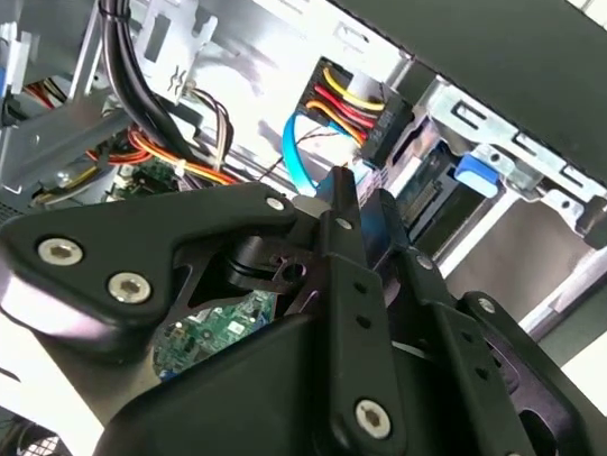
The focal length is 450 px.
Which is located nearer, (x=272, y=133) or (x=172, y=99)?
(x=172, y=99)

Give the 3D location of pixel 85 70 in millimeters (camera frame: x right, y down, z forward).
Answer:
(-104, -75, 215)

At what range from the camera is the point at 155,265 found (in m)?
0.08

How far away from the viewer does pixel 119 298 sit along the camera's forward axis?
0.07 m

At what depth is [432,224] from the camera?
186mm

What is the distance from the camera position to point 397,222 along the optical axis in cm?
14.2

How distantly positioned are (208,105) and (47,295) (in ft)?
0.78

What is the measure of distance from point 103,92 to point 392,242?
199mm

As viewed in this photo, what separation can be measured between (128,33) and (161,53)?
7.6 cm

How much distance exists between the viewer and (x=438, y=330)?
0.09m

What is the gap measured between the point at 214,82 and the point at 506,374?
0.922 feet

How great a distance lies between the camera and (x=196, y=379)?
6.6cm

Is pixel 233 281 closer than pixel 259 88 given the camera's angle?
Yes

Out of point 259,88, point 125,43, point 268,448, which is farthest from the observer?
point 259,88

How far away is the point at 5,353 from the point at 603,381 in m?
0.49

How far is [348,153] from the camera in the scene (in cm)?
33.3

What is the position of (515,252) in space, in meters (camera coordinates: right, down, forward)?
(0.125, 0.014, 0.256)

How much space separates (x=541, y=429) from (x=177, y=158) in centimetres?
20.8

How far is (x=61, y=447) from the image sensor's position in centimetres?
35.2

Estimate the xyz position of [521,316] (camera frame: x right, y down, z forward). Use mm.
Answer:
(99, 40, 196)

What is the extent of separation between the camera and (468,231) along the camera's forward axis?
18.5cm

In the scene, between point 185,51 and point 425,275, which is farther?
point 185,51

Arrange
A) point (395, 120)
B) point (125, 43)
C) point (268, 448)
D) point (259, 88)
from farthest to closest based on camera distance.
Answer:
point (259, 88) > point (125, 43) > point (395, 120) > point (268, 448)
